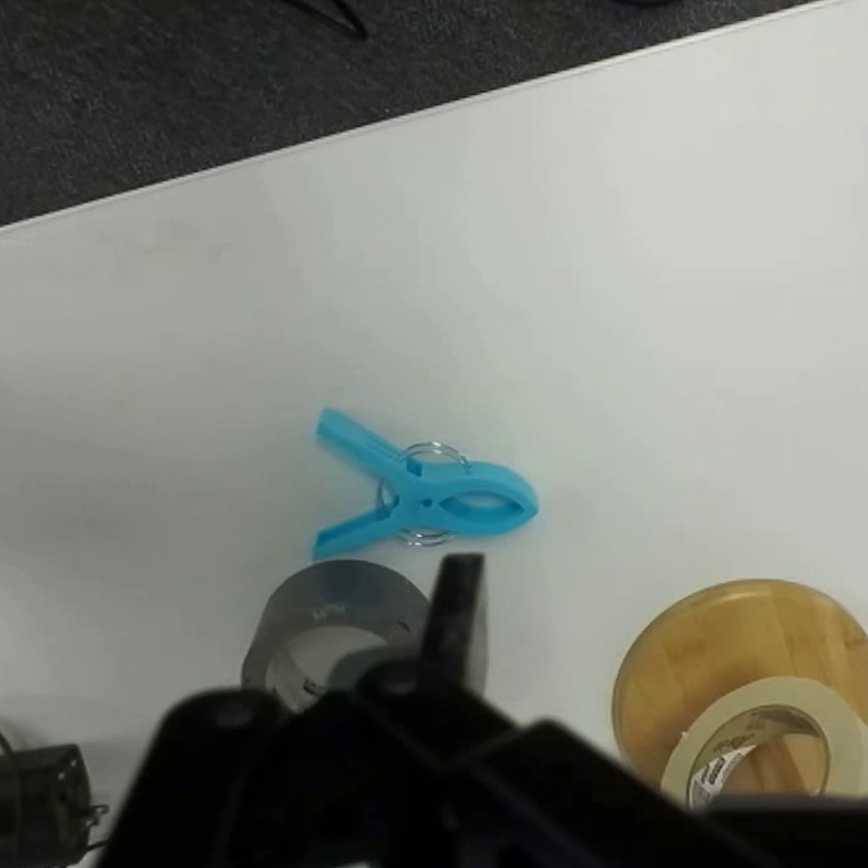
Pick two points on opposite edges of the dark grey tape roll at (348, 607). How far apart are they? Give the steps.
Physical size ≈ 10.0 cm
Edges: (243, 668), (414, 584)
Size in pixels = √((414 - 243)² + (668 - 584)²) = 191 px
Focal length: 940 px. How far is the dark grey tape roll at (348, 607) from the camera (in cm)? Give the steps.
Depth = focal length · physical size / size in pixels = 940 · 10.0 / 191 = 49.2 cm
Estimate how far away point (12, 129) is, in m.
1.148
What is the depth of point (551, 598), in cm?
55.3
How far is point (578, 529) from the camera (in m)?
0.538
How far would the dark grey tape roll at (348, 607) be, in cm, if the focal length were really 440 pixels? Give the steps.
Depth = focal length · physical size / size in pixels = 440 · 10.0 / 191 = 23.0 cm
